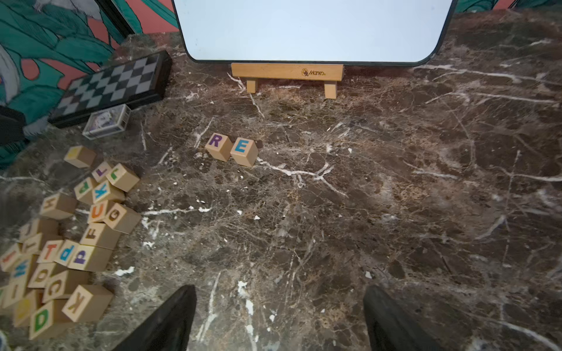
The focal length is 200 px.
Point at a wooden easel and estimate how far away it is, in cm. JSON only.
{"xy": [328, 73], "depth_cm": 30.3}
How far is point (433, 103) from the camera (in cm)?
29.8
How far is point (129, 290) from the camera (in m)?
0.270
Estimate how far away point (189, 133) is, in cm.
38.5
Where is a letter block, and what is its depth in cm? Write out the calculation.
Position in the image: (86, 305)
Endpoints: (72, 293), (102, 313)
Size in pixels = √((102 − 72)² + (313 − 293)²) = 36 px
Physical size ≈ 4.4 cm
Depth = focal length × physical size / size in pixels = 200 × 4.4 / 36 = 24.4 cm
